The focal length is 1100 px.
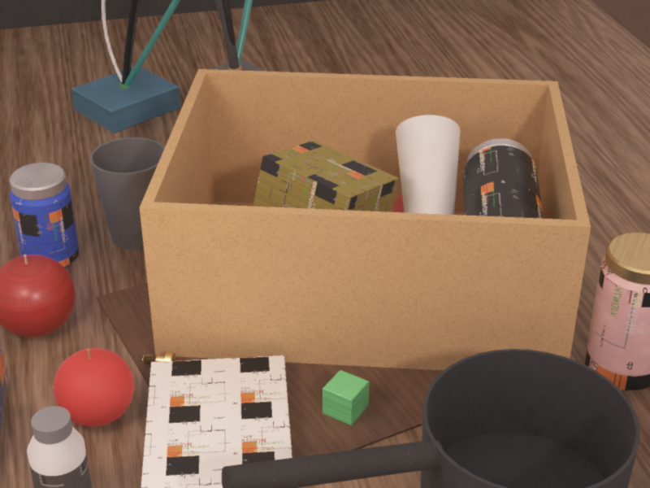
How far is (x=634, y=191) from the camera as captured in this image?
4.421 ft

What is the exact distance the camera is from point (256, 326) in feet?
3.44

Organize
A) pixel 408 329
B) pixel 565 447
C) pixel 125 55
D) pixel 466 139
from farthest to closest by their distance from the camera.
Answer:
pixel 125 55, pixel 466 139, pixel 408 329, pixel 565 447

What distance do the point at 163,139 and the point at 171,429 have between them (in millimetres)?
590

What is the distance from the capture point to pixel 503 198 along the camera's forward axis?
3.441 ft

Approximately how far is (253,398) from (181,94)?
695mm

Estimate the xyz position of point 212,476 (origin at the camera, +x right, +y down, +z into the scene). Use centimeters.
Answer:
(-9.4, 19.3, 91.4)

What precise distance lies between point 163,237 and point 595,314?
40.6 centimetres

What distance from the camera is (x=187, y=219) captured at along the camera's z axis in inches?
38.87

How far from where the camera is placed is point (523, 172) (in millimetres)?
1092

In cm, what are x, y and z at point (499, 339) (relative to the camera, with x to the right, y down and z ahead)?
(16.4, 9.0, 103.3)

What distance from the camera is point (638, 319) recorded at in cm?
98.4

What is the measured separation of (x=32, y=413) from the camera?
101.1cm

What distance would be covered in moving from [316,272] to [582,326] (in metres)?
0.30

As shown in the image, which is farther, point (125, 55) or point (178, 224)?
point (125, 55)

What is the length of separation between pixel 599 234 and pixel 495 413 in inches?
14.72

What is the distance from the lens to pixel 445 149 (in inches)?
44.46

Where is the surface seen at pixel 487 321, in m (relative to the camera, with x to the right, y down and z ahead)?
(0.152, 0.072, 1.023)

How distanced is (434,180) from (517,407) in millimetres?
261

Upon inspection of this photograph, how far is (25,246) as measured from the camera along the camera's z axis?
118.4 cm

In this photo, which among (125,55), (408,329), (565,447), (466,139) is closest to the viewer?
(565,447)

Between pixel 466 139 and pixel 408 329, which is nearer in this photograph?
pixel 408 329

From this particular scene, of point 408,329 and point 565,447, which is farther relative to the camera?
point 408,329
